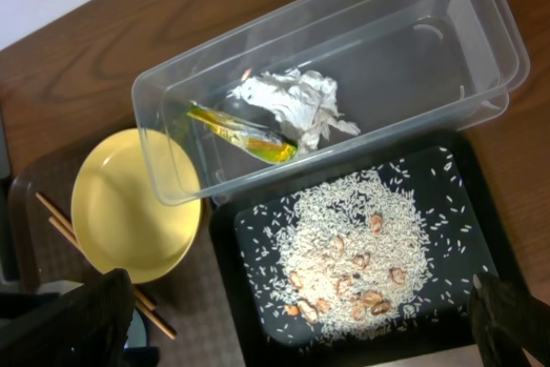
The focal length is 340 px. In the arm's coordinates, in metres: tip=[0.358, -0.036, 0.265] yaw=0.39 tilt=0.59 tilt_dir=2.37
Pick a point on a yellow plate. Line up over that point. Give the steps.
Yellow plate: pixel (135, 231)
Spot straight below the gripper: (365, 236)
Offset right in the picture ≈ -0.284 m
Offset up in the picture ≈ 0.000 m
Picture right, in the arm's axes = (cos(yaw), sin(yaw)) = (cos(0.39), sin(0.39)) = (0.925, 0.380)
Picture up, in the arm's axes = (-sin(yaw), cos(yaw)) = (-0.380, 0.925)
Move = offset right × picture right + offset up × picture up = -0.284 × (0.925, 0.380) + 0.000 × (-0.380, 0.925) = (-0.263, -0.108) m
Target = tip + move = (0.358, -0.036) + (-0.263, -0.108) = (0.095, -0.144) m
Length of the move = √((-0.263)² + (-0.108)²) = 0.284 m
Lined up already (within 0.02 m)? 0.284 ≥ 0.02, so no
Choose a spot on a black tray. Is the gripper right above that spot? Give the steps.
Black tray: pixel (420, 155)
Spot straight below the gripper: (365, 236)
Offset right in the picture ≈ 0.056 m
Offset up in the picture ≈ 0.083 m
Picture right, in the arm's axes = (cos(yaw), sin(yaw)) = (cos(0.39), sin(0.39)) = (0.925, 0.380)
Picture up, in the arm's axes = (-sin(yaw), cos(yaw)) = (-0.380, 0.925)
Move = offset right × picture right + offset up × picture up = 0.056 × (0.925, 0.380) + 0.083 × (-0.380, 0.925) = (0.020, 0.098) m
Target = tip + move = (0.358, -0.036) + (0.020, 0.098) = (0.378, 0.062) m
Length of the move = √(0.020² + 0.098²) = 0.100 m
Lined up (within 0.02 m)? 0.100 ≥ 0.02, so no
